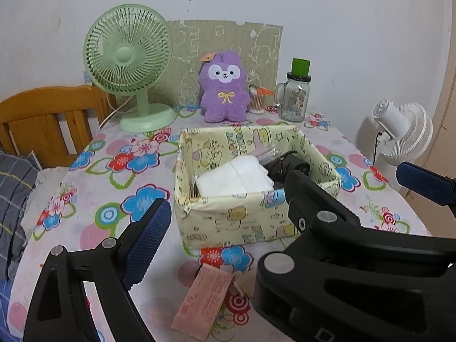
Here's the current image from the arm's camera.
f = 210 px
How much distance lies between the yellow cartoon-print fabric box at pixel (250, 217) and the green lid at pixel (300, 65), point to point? About 45.9 centimeters apart.
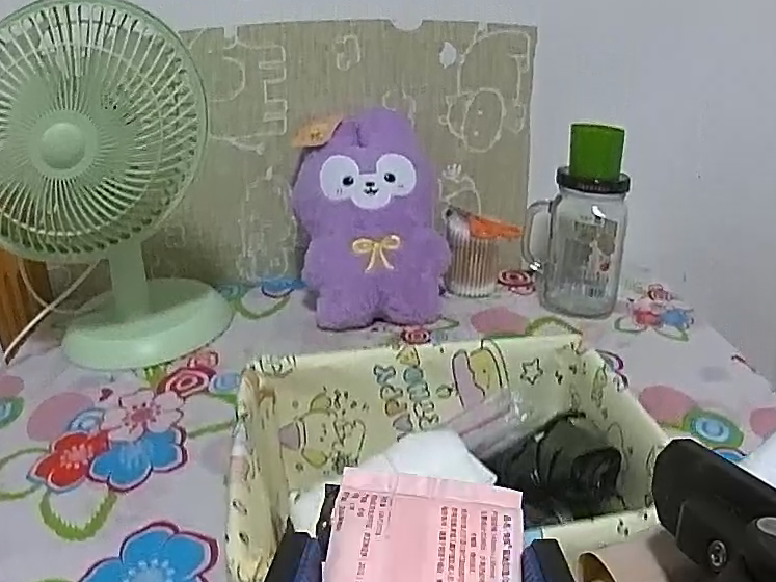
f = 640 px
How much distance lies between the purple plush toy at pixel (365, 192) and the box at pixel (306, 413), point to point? About 29.3 centimeters apart.
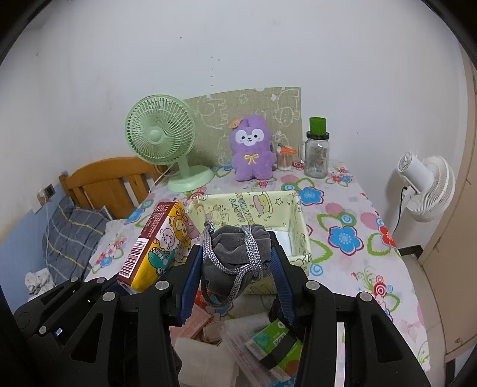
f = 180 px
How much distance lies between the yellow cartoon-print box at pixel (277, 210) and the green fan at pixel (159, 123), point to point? About 36.6 centimeters apart.
